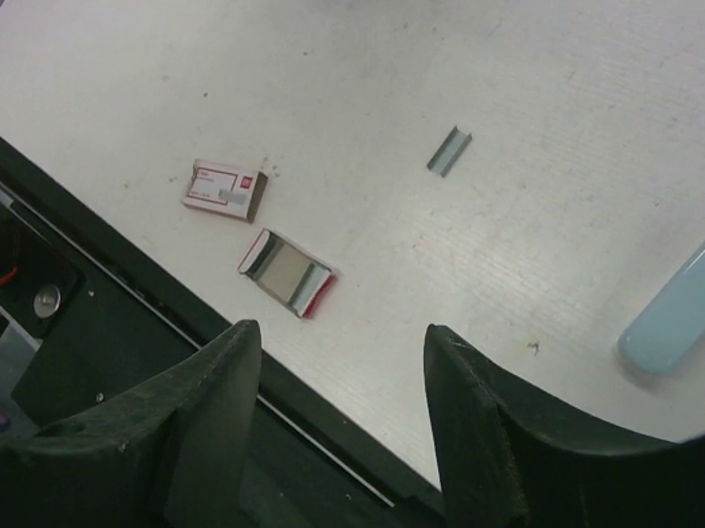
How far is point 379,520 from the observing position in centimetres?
33.3

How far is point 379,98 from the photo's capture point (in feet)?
1.31

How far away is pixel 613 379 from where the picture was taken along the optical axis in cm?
30.6

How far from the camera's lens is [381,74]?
1.330 ft

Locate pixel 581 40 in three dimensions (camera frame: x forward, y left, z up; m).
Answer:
(0.359, -0.156, 0.153)

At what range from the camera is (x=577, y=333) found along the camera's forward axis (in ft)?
1.04

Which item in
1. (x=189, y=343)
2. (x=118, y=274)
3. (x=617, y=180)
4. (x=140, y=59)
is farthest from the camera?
(x=140, y=59)

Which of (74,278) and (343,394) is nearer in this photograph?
(343,394)

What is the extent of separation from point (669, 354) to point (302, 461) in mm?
234

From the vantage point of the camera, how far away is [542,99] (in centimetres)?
35.8

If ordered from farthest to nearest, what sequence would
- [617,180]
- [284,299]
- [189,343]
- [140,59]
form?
[140,59], [189,343], [284,299], [617,180]

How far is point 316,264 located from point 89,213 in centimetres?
23.9

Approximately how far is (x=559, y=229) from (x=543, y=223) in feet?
0.04

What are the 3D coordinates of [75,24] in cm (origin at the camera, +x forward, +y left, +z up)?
(54.2, 28.8, 24.9)

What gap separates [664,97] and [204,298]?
0.35 metres

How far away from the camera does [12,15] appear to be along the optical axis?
584 mm

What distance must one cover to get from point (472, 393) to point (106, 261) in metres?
0.44

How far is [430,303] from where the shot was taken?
35.2cm

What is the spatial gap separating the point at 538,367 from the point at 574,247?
79 mm

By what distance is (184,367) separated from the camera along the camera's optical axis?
10.5 cm

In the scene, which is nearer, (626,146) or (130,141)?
(626,146)

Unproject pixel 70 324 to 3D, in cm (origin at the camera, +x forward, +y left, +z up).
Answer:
(45.1, 24.3, -5.3)
